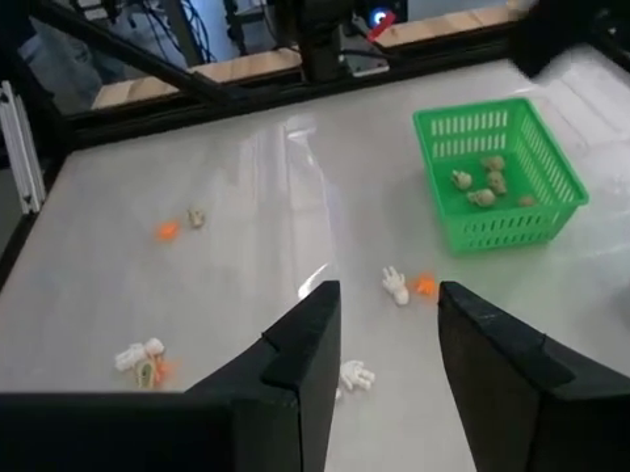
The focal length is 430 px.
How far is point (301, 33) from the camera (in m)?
0.521
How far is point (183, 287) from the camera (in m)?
0.378
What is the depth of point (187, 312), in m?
0.359
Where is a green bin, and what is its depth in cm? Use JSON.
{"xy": [467, 133], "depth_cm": 42.7}
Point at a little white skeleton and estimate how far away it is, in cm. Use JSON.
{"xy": [394, 279], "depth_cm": 34.5}
